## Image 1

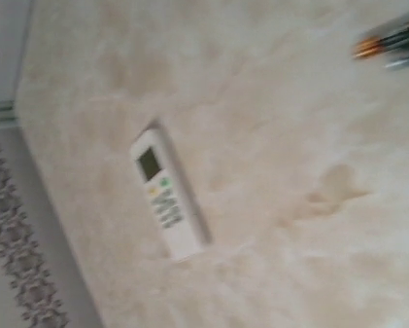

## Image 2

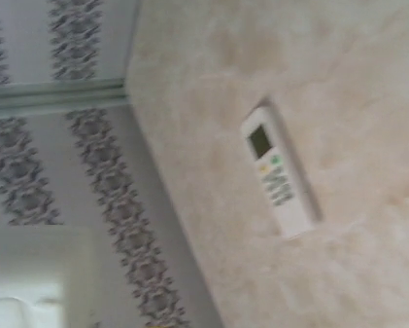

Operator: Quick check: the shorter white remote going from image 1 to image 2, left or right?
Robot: right
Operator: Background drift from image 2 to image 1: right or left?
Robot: left
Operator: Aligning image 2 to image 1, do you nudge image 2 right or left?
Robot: left
